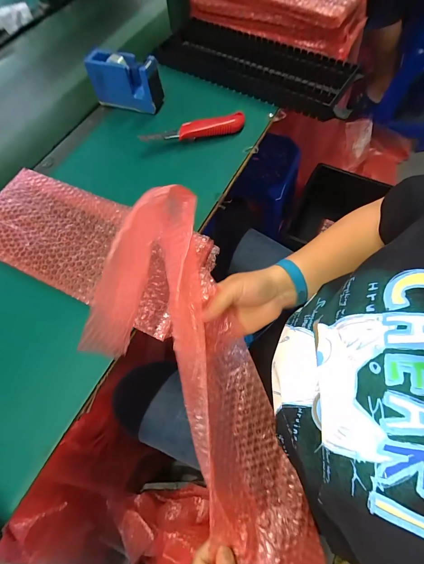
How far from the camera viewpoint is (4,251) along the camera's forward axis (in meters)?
0.406

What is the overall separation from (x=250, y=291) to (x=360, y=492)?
0.199m

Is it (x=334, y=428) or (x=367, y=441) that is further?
(x=334, y=428)

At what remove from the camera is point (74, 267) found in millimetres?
388

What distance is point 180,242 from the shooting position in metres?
0.305

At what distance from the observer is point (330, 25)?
1.727 feet

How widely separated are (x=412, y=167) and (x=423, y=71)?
1.461 feet

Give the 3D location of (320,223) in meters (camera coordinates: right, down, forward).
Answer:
(0.498, -0.270, 1.220)

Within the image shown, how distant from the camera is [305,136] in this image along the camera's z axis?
1215 mm

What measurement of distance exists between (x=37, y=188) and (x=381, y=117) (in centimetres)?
156.4

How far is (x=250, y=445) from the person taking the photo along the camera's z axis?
12.68 inches

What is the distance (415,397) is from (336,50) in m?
0.709

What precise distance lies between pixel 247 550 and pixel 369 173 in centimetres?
157.0

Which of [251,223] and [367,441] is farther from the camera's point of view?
[251,223]

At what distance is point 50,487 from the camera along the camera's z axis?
737mm

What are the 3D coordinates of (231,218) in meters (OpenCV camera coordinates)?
(0.083, -0.274, 1.150)

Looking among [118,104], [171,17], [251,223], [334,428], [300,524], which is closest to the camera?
[334,428]

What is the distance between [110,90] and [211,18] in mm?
325

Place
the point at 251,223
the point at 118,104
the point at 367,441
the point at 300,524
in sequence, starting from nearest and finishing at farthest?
1. the point at 367,441
2. the point at 300,524
3. the point at 118,104
4. the point at 251,223

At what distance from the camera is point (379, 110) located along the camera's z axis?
129.1 cm

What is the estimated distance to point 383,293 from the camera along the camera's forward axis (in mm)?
207

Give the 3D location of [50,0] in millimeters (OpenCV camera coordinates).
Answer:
(-465, -814, 769)
